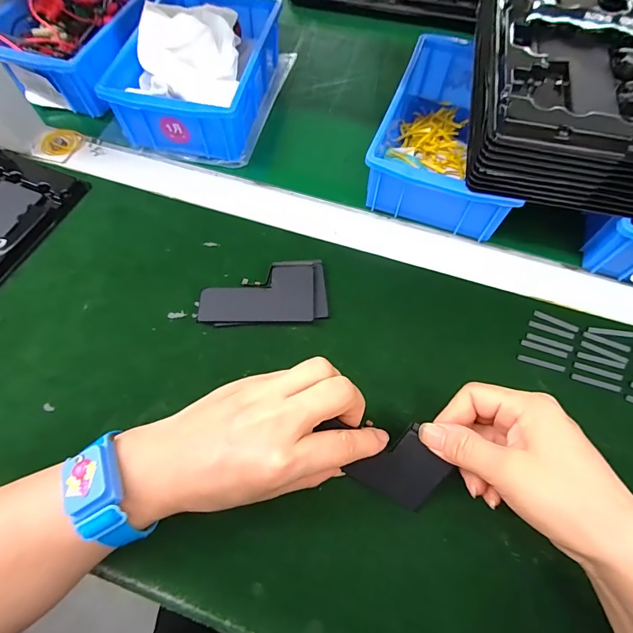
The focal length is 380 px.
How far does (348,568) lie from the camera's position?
240mm

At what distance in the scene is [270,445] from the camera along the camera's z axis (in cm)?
19.7

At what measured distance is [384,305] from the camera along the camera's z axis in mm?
328

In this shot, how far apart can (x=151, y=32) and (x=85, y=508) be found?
40.9 cm

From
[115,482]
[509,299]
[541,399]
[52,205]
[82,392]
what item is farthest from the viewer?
[52,205]

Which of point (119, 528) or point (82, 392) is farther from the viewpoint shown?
point (82, 392)

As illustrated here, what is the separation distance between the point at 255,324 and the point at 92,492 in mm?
165

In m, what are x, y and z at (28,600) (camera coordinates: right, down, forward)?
(-0.159, 0.157, 0.204)

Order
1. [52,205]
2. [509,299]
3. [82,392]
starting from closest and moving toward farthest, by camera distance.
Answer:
1. [82,392]
2. [509,299]
3. [52,205]

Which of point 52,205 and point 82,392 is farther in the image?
point 52,205

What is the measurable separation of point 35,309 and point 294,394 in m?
0.249

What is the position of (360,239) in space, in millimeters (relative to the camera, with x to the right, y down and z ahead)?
(41, -72, 361)

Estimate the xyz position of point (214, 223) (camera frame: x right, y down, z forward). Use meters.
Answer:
(-0.099, -0.089, 0.367)

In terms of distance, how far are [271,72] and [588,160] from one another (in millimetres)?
355

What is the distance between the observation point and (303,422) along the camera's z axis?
205 mm

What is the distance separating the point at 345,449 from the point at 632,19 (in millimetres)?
405

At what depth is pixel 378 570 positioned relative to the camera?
0.240m

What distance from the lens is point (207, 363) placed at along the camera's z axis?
0.992 feet

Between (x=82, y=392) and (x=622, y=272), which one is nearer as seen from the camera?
(x=82, y=392)

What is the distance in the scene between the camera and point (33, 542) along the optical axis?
19.7cm

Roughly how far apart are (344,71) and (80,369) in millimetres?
443

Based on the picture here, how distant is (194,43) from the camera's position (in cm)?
36.9

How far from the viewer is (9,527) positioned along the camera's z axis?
7.81 inches
